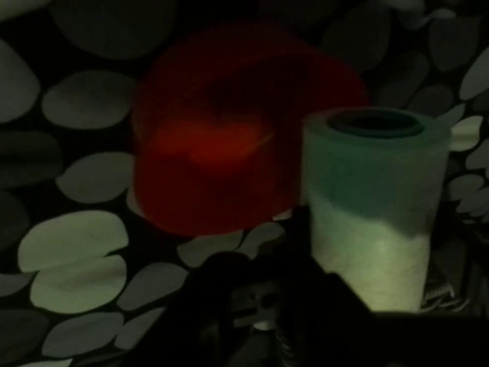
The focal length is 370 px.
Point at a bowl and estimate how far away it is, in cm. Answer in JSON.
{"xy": [211, 173], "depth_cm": 22.2}
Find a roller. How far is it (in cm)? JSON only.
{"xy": [369, 204], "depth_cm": 13.6}
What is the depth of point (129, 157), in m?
0.199
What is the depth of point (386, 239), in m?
0.142
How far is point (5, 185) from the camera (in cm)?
18.1
